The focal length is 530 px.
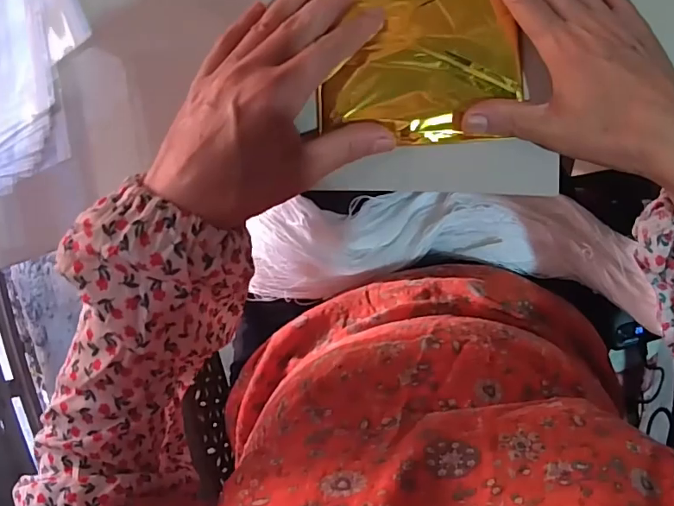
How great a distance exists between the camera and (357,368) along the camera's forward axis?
1.105 feet

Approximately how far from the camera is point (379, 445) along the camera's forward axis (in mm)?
269

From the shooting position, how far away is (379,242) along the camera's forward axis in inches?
19.07

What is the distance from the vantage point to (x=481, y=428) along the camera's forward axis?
0.856 ft

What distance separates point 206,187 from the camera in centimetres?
24.8

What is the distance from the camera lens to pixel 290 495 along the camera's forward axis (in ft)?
0.81

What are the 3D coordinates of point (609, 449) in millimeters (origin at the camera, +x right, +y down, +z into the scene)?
(140, 101, 234)

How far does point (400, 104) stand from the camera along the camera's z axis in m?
0.28

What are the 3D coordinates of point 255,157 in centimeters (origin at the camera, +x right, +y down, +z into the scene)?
(-3.9, -4.6, 25.0)

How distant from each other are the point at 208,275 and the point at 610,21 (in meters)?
0.26

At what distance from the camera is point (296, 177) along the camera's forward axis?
26.5cm

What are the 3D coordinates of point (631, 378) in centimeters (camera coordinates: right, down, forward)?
(34.8, 14.6, 54.4)

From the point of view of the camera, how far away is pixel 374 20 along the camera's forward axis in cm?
27.0
